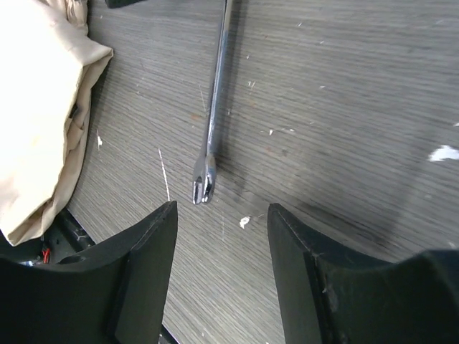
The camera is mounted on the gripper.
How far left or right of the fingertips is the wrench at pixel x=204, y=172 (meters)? Best guess: 0.011 meters left.
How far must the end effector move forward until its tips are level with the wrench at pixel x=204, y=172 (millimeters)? 35 millimeters from the fingertips.
